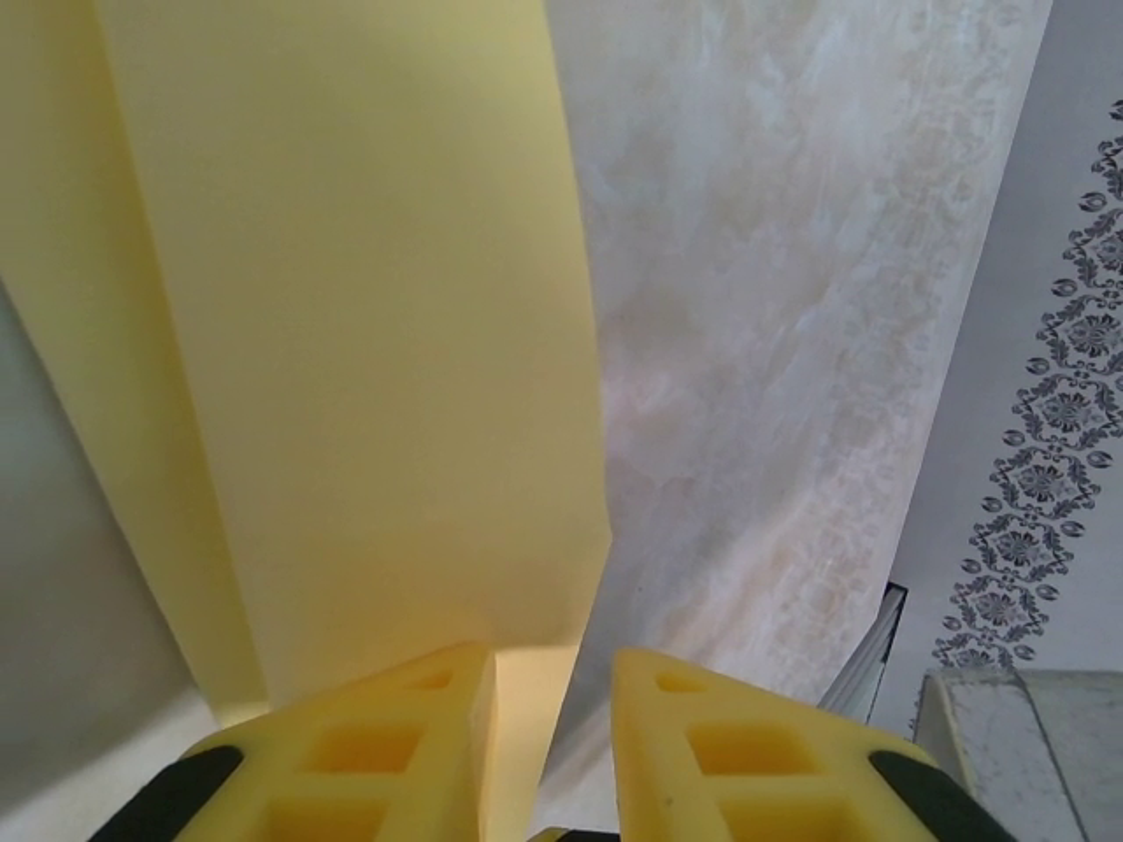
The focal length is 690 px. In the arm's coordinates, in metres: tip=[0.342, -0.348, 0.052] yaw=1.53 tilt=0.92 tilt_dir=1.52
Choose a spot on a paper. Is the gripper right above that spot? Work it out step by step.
Paper: at (351, 316)
Going straight down, the gripper lands at: (388, 578)
Gap right in the picture: about -0.003 m
Gap up in the picture: about 0.046 m
Picture right, in the arm's axes = (cos(yaw), sin(yaw)) = (cos(1.53), sin(1.53)) = (0.041, 0.999)
Picture up, in the arm's axes = (-sin(yaw), cos(yaw)) = (-0.999, 0.041)
Move = gap right * picture right + gap up * picture up = -0.003 * (0.041, 0.999) + 0.046 * (-0.999, 0.041) = (-0.046, -0.001) m
Target = tip + move = (0.342, -0.348) + (-0.046, -0.001) = (0.296, -0.349) m
Distance to move = sqrt((-0.046)^2 + (-0.001)^2) = 0.046 m
Lined up (within 0.02 m)? 0.046 >= 0.02, so no
